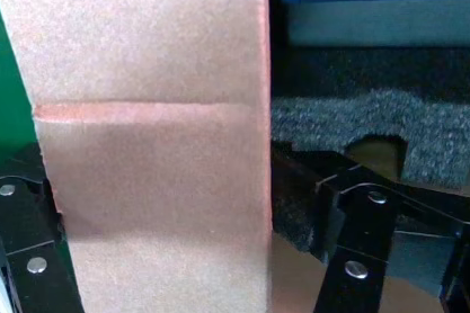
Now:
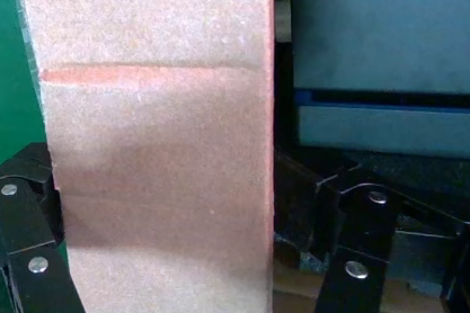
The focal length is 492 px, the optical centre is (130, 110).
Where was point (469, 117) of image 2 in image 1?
[460, 4]
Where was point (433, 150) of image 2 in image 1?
[423, 41]
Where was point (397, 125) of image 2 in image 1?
[387, 18]
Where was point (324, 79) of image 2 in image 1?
out of view
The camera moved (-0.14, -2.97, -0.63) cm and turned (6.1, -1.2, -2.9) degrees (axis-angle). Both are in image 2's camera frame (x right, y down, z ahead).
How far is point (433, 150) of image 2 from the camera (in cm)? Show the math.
Same point in image 1: (423, 41)
Lens distortion: small
Corrected for the turn = (423, 41) rotated by (-6.1, 1.2, 2.9) degrees = (437, 108)
Shift in y = 108 - 150 = -42 px
Pixels from centre = 108 - 110 = -2 px
Depth = (focal length × move down - pixels from centre × move ahead) / shift = (492 × (-2.97) - (-2) × (-0.63)) / (-42) = (-1461.24 - 1.26) / (-42) = -1462.5 / (-42) = 34.8 cm
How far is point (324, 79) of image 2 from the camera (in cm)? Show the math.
Same point in image 1: out of view, so can't triangulate
Depth ≈ 36.6 cm
